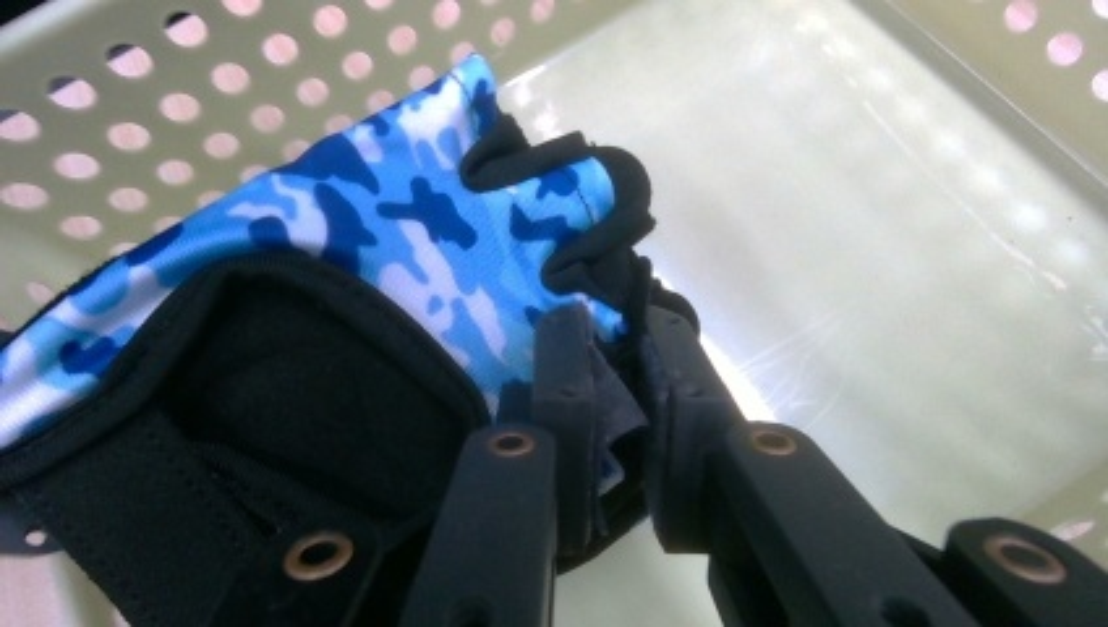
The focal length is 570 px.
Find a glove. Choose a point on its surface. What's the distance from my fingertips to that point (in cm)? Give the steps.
Where the fingertips would meet: pixel (597, 346), depth ~ 11.2 cm
Glove: pixel (252, 385), depth ~ 8.4 cm
Ahead = object depth - fingertip depth = 8.4 - 11.2 = -2.8 cm
Right of the fingertips ~ -5.4 cm
Down from the fingertips ~ 0.4 cm
Distance = sqrt(ahead**2 + right**2 + down**2) = sqrt((-2.8)**2 + (-5.4)**2 + 0.4**2) = 6.1 cm
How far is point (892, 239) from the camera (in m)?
0.17
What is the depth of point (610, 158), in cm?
9.6
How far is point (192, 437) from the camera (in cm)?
8.1
